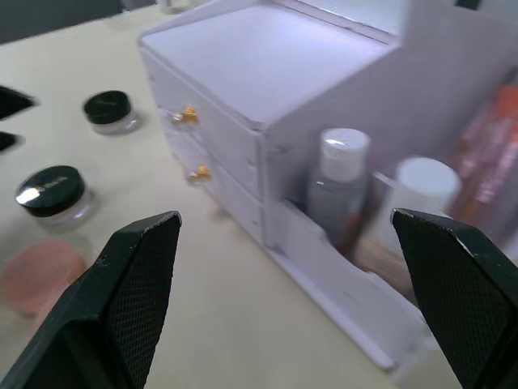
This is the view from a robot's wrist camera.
- Pick the farther one: the white-capped bottle at (338, 182) or the round pink compact at (49, 265).
- The round pink compact
- How far does the black-lidded jar at (54, 194) sit from the white-capped bottle at (338, 182)? Roughly is fine.
- 9 inches
- Measured side to side, is the black-lidded jar at (54, 194) larger than 1 inch?
- Yes
